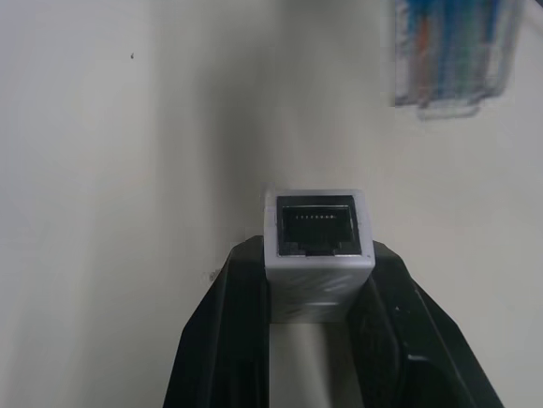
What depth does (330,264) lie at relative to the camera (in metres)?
0.07

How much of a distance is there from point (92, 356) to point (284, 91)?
4.51 inches

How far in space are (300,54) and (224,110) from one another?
0.156ft

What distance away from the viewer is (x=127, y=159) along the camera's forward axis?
130 mm

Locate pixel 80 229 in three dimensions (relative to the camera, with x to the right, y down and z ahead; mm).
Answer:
(-59, 8, 113)

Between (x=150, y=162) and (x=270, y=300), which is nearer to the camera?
(x=270, y=300)

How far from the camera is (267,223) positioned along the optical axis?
7.5cm

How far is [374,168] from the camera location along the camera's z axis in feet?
0.41

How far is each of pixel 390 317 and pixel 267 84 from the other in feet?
0.38

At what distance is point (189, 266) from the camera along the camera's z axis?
0.10 metres

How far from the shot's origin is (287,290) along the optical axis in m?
0.08

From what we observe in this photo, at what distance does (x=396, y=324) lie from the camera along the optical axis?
0.202ft

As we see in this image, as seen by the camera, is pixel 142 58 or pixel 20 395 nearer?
pixel 20 395

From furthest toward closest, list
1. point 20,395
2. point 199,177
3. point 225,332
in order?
point 199,177, point 20,395, point 225,332

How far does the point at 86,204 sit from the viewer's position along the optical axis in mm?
119

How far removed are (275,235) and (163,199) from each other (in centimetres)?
5.9

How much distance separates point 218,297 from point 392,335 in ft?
0.10

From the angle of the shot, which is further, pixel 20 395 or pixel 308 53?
pixel 308 53

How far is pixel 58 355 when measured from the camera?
0.303 feet

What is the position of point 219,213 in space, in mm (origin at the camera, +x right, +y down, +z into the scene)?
(-16, 3, 117)

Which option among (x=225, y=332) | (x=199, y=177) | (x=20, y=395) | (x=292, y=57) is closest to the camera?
(x=225, y=332)

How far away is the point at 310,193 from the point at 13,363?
86 millimetres

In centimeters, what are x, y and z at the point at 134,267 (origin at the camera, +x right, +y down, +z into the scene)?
(-3.9, 1.8, 10.6)
